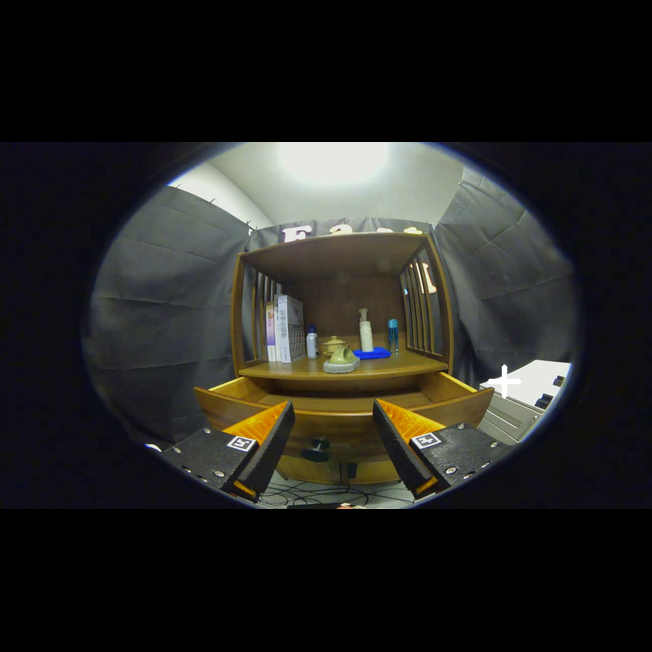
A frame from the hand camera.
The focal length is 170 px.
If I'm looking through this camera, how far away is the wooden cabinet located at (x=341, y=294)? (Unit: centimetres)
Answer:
71.3
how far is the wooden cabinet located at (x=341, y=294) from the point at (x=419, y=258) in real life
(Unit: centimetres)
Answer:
38.3
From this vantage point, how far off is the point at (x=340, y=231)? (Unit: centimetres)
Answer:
112.7
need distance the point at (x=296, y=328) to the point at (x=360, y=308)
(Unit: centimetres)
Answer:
29.0
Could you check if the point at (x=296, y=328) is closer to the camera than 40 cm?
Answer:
no
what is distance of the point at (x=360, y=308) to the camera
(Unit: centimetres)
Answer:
70.0
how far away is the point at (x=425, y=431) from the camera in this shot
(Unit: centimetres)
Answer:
7.4
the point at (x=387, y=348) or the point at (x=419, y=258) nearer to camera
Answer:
point at (x=419, y=258)
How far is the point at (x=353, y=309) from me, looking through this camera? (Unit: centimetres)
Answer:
70.5
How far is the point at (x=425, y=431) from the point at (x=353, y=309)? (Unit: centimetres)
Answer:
65.8
